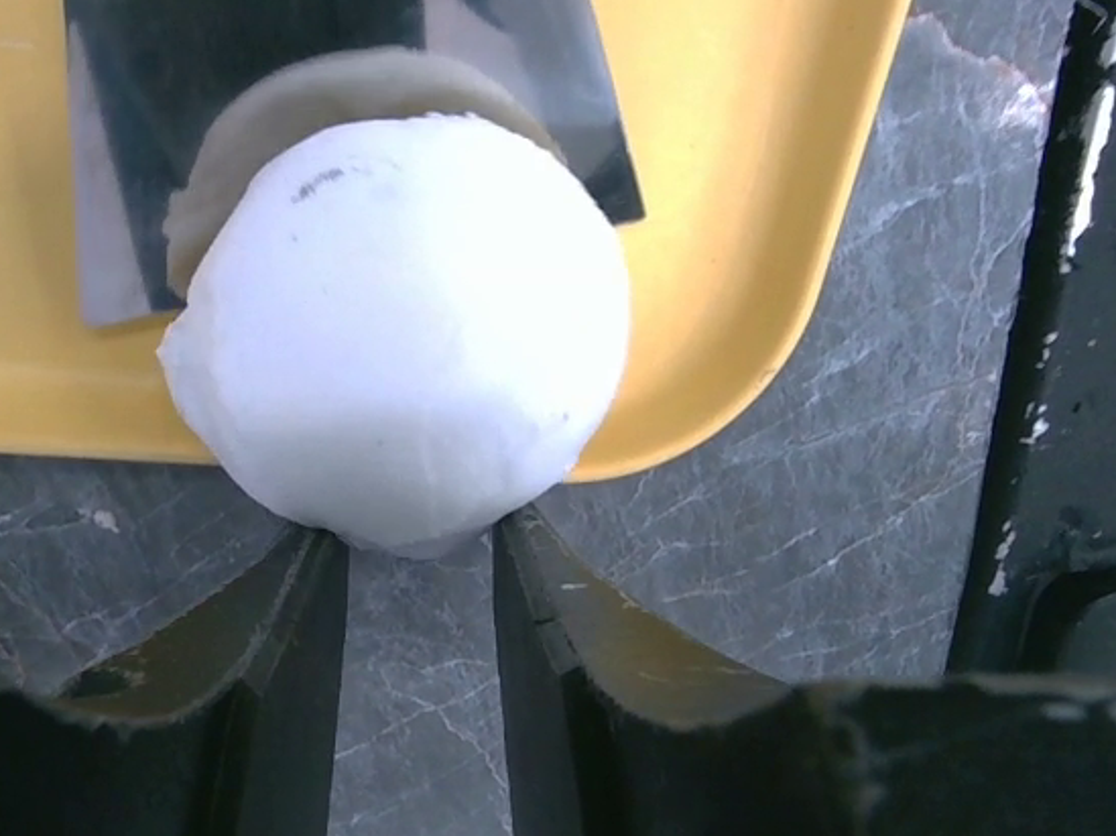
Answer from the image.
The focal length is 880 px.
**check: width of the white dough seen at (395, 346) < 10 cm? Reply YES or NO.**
YES

